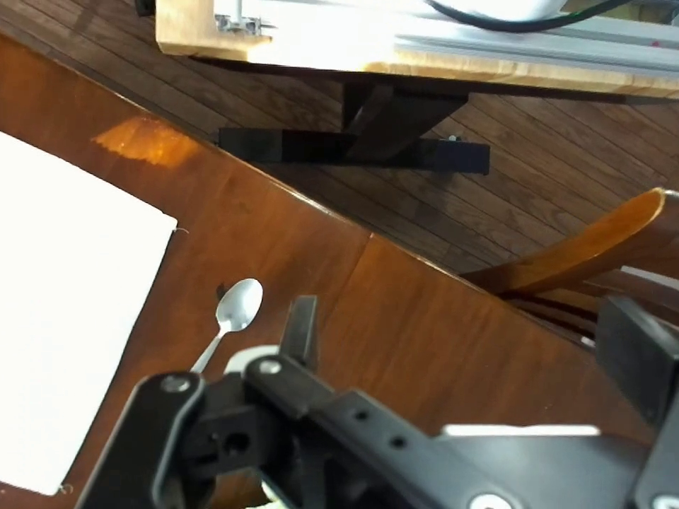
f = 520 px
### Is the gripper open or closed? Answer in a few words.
It is open

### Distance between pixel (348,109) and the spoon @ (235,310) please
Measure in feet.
2.9 feet.

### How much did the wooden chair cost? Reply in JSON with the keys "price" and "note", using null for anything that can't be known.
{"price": null, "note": "The photo can't show what the chair cost."}

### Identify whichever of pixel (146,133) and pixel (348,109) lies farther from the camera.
Pixel (348,109).

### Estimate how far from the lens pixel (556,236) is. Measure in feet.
4.8 feet.

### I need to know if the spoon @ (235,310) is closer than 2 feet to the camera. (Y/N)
Y.

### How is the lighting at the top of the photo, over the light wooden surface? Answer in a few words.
Very bright and overexposed

